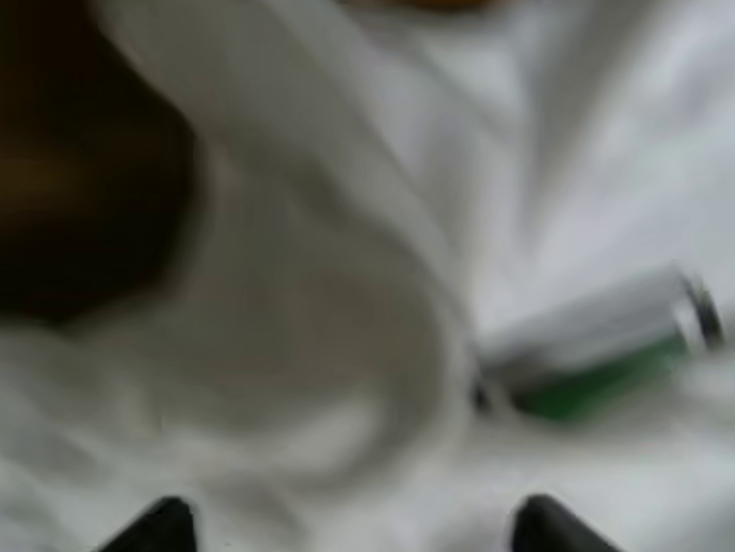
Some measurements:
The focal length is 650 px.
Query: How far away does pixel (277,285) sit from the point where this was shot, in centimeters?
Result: 18.9 cm
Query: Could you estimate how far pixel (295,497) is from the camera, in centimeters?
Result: 20.1 cm
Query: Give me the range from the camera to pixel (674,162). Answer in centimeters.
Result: 18.9 cm
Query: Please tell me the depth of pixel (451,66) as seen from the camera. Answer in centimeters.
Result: 18.0 cm
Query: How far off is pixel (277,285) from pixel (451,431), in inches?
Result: 2.8 in
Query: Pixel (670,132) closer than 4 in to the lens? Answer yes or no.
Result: No
